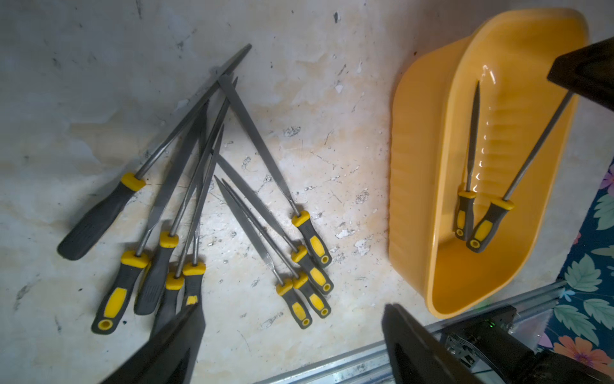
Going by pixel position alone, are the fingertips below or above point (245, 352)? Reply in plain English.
The fingertips appear above point (245, 352) in the image.
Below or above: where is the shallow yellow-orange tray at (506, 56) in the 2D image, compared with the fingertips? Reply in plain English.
The shallow yellow-orange tray at (506, 56) appears above the fingertips in the 2D image.
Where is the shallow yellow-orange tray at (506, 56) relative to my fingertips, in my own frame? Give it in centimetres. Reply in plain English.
20.7 cm to the right, 10.5 cm up and 18.5 cm forward, relative to the hand.
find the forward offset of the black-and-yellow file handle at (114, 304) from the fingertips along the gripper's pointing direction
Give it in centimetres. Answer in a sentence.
The black-and-yellow file handle at (114, 304) is 4.2 cm ahead.
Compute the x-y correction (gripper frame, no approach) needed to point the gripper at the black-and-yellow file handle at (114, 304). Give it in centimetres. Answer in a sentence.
To center the black-and-yellow file handle at (114, 304) on the tool axis, the gripper moves 13.3 cm to the left and 4.9 cm down.
